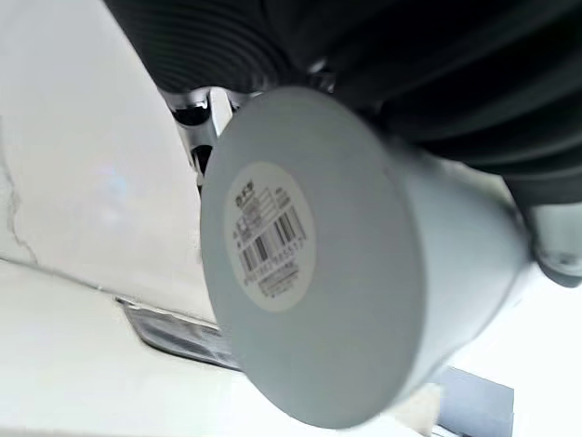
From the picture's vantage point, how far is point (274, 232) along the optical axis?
0.080 metres

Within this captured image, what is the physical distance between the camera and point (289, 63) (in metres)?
0.071

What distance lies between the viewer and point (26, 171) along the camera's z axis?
1.973 ft

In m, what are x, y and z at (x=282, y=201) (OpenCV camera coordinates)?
(-0.002, -0.005, 0.077)

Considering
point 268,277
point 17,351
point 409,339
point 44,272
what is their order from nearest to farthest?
1. point 409,339
2. point 268,277
3. point 17,351
4. point 44,272

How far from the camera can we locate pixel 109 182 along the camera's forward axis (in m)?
0.685

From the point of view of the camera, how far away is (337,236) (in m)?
0.066

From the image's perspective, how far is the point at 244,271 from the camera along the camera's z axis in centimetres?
9.1

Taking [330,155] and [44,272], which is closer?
[330,155]

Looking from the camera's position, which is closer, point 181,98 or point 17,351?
point 181,98

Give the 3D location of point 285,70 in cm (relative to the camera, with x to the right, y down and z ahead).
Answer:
(-0.1, -3.6, 7.4)

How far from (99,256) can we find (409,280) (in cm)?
77.0

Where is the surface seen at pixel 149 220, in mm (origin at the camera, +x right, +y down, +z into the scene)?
(-354, 7, 733)

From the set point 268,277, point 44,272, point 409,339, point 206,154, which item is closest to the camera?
point 409,339

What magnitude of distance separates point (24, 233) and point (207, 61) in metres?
0.738

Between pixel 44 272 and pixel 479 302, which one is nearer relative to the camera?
pixel 479 302

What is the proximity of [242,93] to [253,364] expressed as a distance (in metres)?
0.084

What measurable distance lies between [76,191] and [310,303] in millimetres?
750

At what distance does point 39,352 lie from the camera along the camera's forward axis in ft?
0.857

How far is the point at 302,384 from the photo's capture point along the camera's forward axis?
0.077 meters

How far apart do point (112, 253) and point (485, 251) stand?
77.3 cm

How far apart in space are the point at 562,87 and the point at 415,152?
24 millimetres

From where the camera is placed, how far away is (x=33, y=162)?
0.609 m
